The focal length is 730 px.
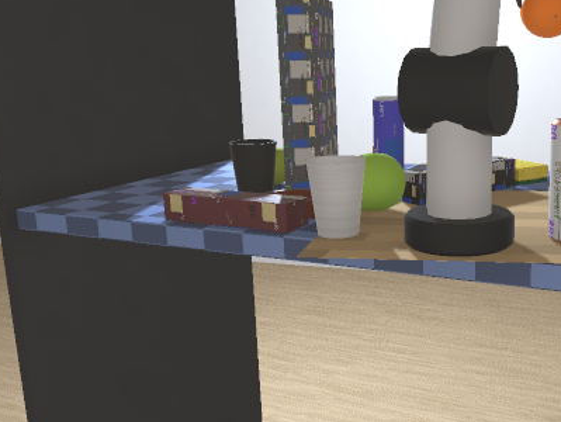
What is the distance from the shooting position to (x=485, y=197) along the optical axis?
2.484 feet

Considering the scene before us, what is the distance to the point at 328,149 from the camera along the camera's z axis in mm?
1112

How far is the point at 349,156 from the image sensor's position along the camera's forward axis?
0.875m

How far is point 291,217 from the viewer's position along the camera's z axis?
0.888 metres

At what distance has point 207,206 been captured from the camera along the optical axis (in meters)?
0.946

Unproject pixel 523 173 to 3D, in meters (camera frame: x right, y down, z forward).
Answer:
(0.379, -0.059, 1.105)

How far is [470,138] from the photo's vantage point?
737 millimetres

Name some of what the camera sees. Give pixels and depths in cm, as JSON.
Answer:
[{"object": "box", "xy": [305, 82], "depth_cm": 103.8}, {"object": "cup", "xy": [336, 193], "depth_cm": 82.8}]

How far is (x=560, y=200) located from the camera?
0.756 meters

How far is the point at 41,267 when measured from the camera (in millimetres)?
1172

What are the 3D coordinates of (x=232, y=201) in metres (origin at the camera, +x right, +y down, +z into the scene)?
(-0.058, -0.011, 0.921)
